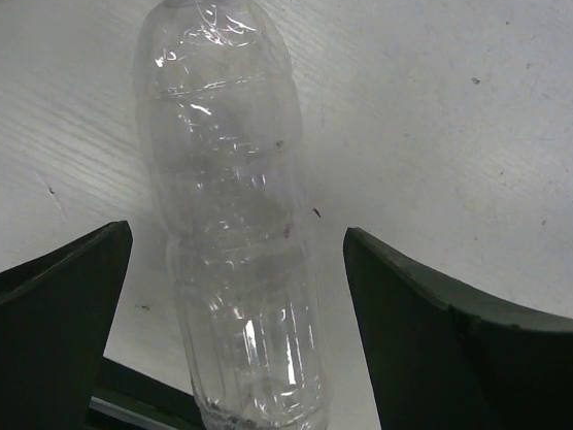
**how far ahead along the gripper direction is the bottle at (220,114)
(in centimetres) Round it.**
5

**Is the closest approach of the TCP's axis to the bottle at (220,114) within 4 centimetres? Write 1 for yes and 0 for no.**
1

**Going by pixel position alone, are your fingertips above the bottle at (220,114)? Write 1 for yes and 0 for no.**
0

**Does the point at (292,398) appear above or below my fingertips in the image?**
below

